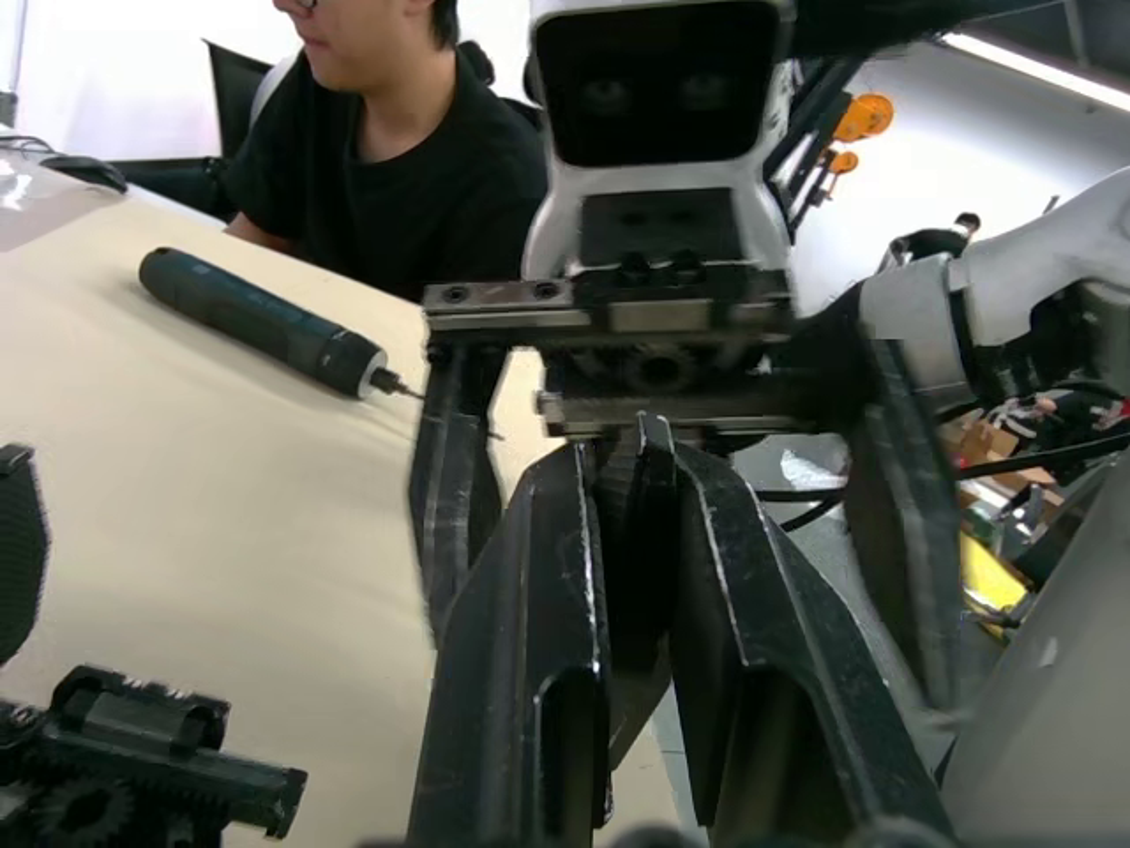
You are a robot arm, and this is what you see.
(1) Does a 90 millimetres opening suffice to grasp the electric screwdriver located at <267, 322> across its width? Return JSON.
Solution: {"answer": true}
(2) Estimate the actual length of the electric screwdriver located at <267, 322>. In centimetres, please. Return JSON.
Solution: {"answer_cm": 19.5}
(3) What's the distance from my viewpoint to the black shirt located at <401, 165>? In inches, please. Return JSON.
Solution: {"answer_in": 33.0}
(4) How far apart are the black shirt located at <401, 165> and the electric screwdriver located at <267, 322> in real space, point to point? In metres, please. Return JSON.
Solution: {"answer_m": 0.448}
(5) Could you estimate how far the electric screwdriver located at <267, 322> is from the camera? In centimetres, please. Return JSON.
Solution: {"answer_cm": 46.2}
